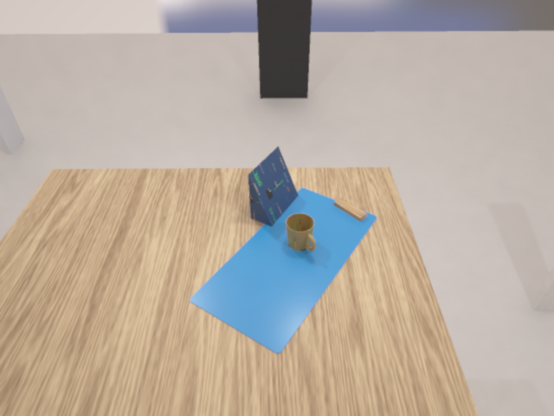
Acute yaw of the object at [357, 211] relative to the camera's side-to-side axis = 48 degrees
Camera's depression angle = 40 degrees
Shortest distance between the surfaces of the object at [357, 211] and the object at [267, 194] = 11.0 cm
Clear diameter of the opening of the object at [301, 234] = 6.8 cm
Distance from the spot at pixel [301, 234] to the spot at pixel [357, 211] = 22.0 cm
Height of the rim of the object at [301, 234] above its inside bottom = 6.5 cm
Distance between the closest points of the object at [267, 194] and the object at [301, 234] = 6.5 cm
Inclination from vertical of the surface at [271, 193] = 25 degrees
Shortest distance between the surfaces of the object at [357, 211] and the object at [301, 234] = 14.8 cm
